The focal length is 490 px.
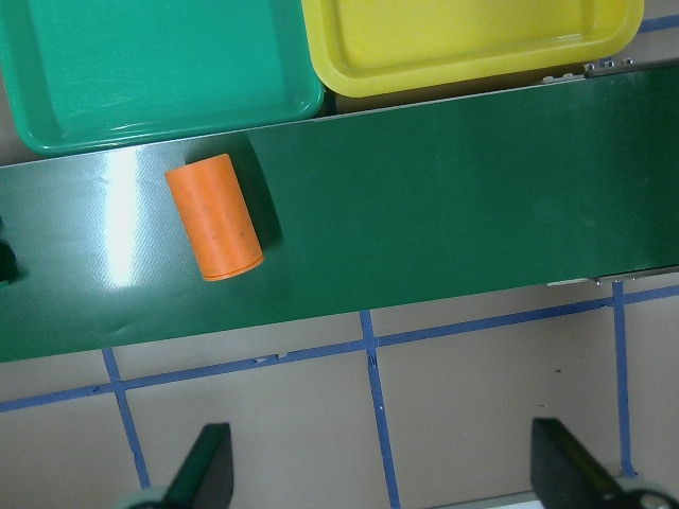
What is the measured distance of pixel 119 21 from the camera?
40.0 cm

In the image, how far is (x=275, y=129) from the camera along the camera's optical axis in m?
0.36

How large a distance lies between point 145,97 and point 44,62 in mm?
86

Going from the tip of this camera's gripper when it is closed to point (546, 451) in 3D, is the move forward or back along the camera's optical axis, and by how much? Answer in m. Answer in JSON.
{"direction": "back", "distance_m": 0.026}

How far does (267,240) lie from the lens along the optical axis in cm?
37.4

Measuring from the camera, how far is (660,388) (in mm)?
486

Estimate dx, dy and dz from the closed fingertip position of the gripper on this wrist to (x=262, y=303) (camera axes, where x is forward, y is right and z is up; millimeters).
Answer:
(222, -73, 19)

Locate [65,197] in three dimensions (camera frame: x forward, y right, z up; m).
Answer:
(0.364, -0.204, 0.042)

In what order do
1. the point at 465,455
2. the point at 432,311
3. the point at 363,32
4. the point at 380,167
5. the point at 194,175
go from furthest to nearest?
the point at 465,455
the point at 432,311
the point at 363,32
the point at 380,167
the point at 194,175

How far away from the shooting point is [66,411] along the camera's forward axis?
478 mm

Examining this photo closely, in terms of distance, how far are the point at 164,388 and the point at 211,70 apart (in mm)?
296

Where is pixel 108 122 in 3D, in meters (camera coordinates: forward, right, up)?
(0.417, -0.197, 0.112)

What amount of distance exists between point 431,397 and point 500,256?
177 mm

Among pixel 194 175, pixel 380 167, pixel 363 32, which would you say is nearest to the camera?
pixel 194 175

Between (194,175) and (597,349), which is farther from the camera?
(597,349)

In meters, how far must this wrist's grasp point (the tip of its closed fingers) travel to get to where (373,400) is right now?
0.33

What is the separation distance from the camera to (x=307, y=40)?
39.0 cm

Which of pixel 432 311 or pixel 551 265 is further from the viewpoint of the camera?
pixel 432 311

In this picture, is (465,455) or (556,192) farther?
(465,455)

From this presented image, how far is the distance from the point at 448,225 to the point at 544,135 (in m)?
0.10

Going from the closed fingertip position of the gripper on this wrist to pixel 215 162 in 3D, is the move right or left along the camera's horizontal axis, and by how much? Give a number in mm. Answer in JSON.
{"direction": "left", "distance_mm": 98}

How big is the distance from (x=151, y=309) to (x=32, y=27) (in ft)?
0.82

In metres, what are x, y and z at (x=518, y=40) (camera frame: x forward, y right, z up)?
(0.410, 0.147, 0.178)

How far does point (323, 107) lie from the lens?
16.29 inches

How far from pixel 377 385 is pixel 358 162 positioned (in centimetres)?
22.7

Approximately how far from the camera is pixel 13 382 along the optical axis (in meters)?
0.47

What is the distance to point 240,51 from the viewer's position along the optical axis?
0.41m
